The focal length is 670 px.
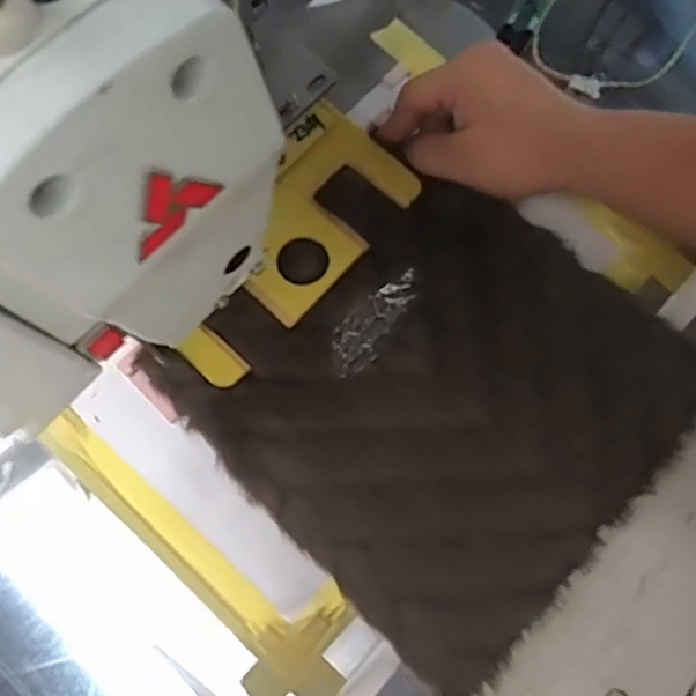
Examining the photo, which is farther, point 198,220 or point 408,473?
point 408,473

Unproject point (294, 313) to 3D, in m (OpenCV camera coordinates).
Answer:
(-0.033, -0.021, 0.415)

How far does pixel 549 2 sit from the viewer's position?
479 millimetres

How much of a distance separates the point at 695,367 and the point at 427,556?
0.203 meters

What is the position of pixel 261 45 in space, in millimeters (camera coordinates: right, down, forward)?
(-57, -199, 443)

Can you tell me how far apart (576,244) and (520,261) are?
0.047 metres

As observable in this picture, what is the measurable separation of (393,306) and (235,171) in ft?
0.632

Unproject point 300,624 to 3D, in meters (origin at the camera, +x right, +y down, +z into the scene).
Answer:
(-0.026, 0.154, 0.379)

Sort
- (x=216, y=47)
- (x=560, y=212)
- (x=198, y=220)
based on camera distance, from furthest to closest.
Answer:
1. (x=560, y=212)
2. (x=198, y=220)
3. (x=216, y=47)

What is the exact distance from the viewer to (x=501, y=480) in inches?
15.23

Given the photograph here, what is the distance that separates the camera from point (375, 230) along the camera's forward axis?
1.389ft

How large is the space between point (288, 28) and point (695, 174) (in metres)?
0.277

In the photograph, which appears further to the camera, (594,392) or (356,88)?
(356,88)

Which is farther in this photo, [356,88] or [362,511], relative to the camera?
[356,88]

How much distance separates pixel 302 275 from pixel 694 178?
24.6 cm

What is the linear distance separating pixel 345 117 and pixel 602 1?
0.702ft

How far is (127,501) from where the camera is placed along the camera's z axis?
0.395 metres

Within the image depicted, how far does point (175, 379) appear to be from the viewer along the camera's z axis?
1.305 ft

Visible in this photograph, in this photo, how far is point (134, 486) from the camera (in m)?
0.397

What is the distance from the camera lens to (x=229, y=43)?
193 millimetres

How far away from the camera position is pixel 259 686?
0.375 meters

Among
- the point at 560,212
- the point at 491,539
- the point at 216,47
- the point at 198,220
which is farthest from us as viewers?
the point at 560,212

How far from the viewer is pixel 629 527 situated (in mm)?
393
